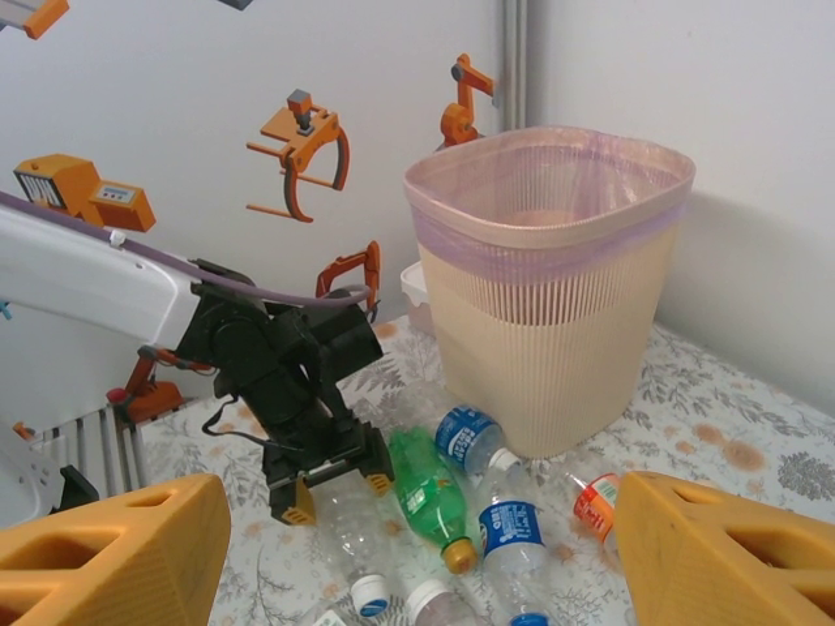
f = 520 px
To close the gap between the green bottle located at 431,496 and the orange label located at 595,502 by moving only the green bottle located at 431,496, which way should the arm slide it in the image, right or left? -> right
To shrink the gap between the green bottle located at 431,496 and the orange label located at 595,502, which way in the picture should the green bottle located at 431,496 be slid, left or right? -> right
